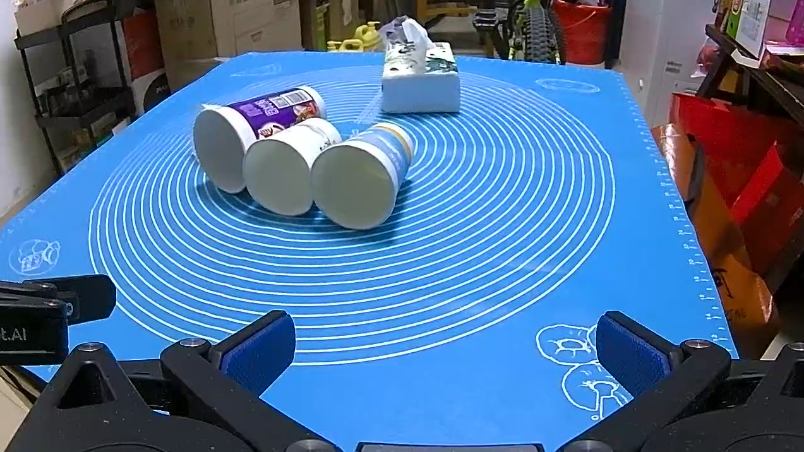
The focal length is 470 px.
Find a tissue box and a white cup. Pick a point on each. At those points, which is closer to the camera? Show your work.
Tissue box: at (420, 79), depth ~ 51.4 cm
White cup: at (287, 168), depth ~ 34.8 cm
Comparison: 34.8 < 51.4
Answer: white cup
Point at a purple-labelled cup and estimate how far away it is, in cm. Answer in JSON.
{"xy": [246, 136], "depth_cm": 36.3}
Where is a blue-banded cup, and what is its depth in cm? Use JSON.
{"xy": [360, 177], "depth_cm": 33.4}
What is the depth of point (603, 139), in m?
0.50
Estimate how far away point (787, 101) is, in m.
0.68
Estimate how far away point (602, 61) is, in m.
2.12
